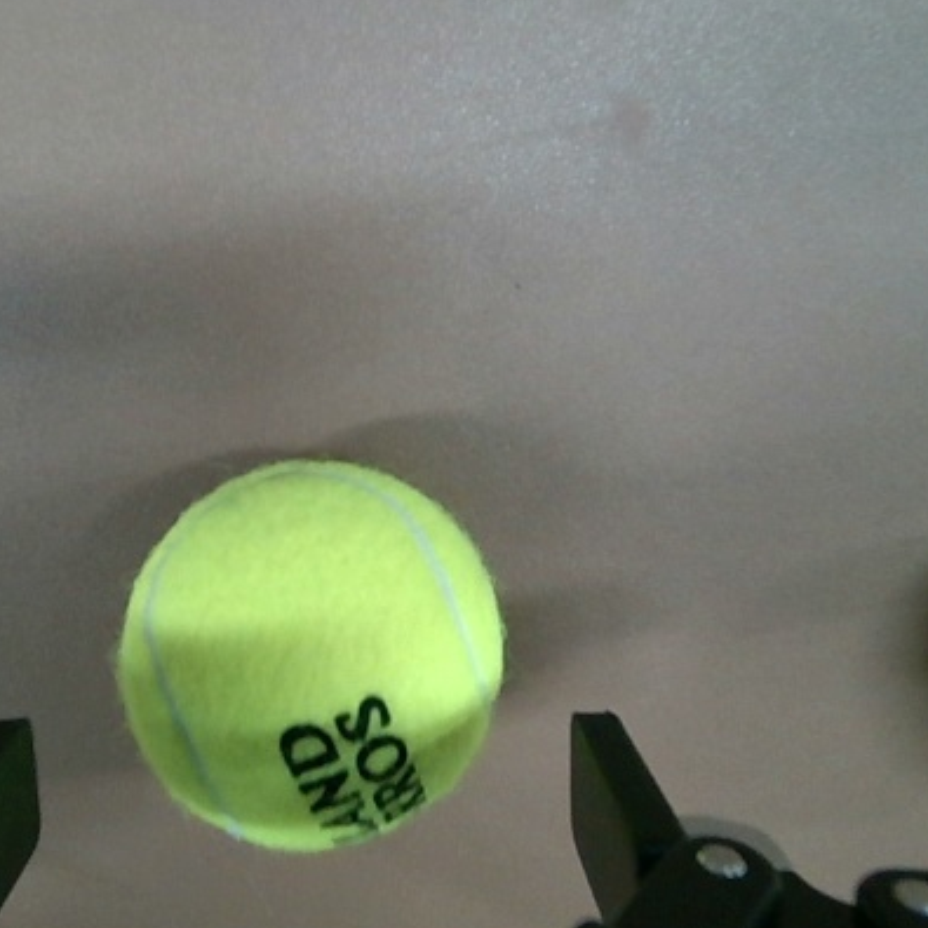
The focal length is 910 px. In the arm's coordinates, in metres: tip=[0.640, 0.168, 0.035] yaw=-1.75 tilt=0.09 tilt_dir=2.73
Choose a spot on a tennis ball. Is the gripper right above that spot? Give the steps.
Tennis ball: at (308, 668)
Spot straight below the gripper: (305, 734)
Error right in the image: about 0.002 m
Error up in the image: about 0.027 m
Image right, in the arm's axes = (cos(yaw), sin(yaw)) = (cos(-1.75), sin(-1.75)) = (-0.178, -0.984)
Image up, in the arm's axes = (-sin(yaw), cos(yaw)) = (0.984, -0.178)
Move = error right * image right + error up * image up = 0.002 * (-0.178, -0.984) + 0.027 * (0.984, -0.178) = (0.026, -0.007) m
Target = tip + move = (0.640, 0.168) + (0.026, -0.007) = (0.666, 0.161) m
Distance to move = sqrt(0.026^2 + (-0.007)^2) = 0.027 m
Lined up (within 0.02 m)? 0.027 >= 0.02, so no
